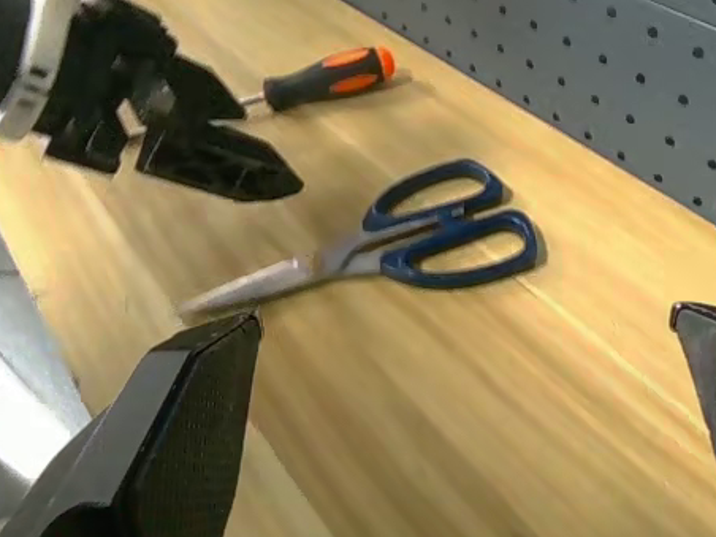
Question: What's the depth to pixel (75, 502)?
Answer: ~6.3 centimeters

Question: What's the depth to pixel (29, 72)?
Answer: ~23.0 centimeters

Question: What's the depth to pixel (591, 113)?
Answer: ~33.3 centimeters

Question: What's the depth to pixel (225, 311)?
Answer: ~30.8 centimeters

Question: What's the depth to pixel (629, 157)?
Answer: ~32.6 centimeters

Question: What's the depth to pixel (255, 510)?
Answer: ~24.2 centimeters

